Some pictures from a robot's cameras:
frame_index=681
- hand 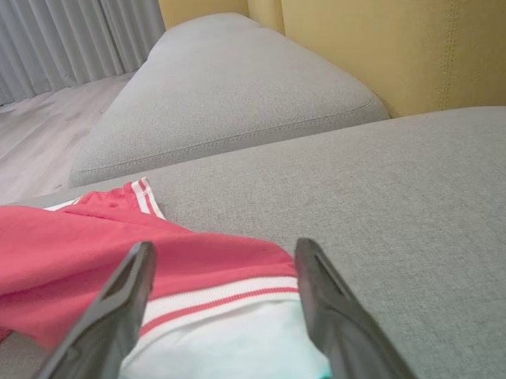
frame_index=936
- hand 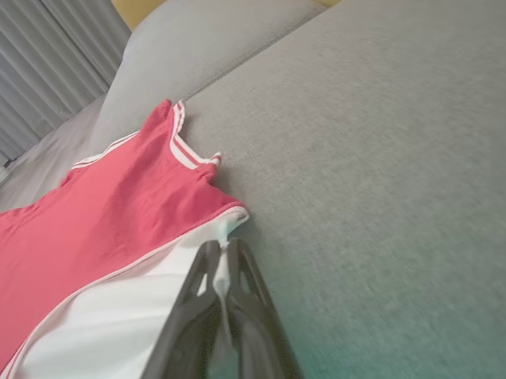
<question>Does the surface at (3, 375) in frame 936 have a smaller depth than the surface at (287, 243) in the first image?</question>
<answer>Yes</answer>
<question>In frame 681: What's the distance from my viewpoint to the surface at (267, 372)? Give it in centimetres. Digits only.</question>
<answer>11.3</answer>
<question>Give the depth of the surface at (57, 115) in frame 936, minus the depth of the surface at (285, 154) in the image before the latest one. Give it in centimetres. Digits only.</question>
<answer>321.8</answer>
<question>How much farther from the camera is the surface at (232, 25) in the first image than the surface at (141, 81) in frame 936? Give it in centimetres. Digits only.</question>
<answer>87.5</answer>
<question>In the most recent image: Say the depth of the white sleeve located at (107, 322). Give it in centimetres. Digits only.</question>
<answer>14.3</answer>
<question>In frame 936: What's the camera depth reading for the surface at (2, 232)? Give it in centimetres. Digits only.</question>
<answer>36.3</answer>
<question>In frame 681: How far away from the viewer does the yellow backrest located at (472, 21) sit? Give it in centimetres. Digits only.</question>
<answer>47.1</answer>
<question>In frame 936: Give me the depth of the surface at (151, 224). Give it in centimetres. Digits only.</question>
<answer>21.5</answer>
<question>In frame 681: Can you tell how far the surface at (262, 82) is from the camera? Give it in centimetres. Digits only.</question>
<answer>67.2</answer>
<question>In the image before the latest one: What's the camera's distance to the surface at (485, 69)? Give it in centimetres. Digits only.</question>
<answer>49.3</answer>
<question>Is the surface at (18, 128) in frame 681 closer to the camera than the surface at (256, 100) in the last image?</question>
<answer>No</answer>
